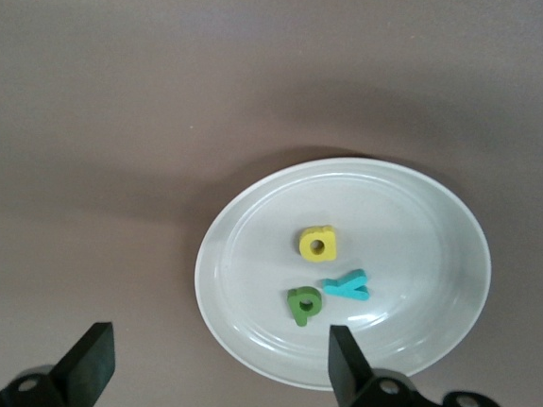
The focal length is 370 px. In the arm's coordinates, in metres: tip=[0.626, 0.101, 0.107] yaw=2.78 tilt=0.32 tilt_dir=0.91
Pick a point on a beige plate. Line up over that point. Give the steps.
Beige plate: at (415, 217)
Going straight down, the gripper lands at: (244, 228)
Offset right in the image ≈ 0.114 m
Offset up in the image ≈ 0.011 m
Image right, in the arm's axes = (cos(yaw), sin(yaw)) = (cos(2.78), sin(2.78)) = (-0.935, 0.354)
Image up, in the arm's axes = (-sin(yaw), cos(yaw)) = (-0.354, -0.935)
Move = offset right × image right + offset up × image up = 0.114 × (-0.935, 0.354) + 0.011 × (-0.354, -0.935) = (-0.110, 0.030) m
Target = tip + move = (0.626, 0.101) + (-0.110, 0.030) = (0.516, 0.131) m
Length of the move = √((-0.110)² + 0.030²) = 0.114 m
Lined up before moving (within 0.02 m)? 0.114 ≥ 0.02, so no
